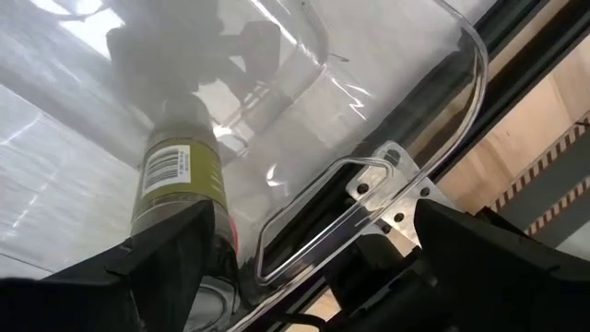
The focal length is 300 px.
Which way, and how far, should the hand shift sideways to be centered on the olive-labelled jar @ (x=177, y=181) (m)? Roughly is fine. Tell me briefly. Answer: From here, 0.06 m to the left.
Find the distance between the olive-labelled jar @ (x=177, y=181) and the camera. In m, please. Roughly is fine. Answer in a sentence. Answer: The olive-labelled jar @ (x=177, y=181) sits about 0.14 m away.
